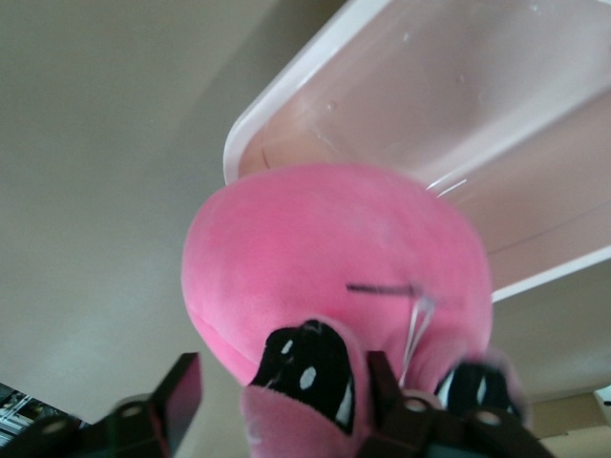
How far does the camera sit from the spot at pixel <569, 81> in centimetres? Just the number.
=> 31.8
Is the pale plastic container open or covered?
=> The pale plastic container is open.
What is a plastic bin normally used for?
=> It is normally used for holding or storing items.
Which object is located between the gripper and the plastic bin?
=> The pink plush toy.
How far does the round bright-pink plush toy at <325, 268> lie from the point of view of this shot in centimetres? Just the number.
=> 17.2
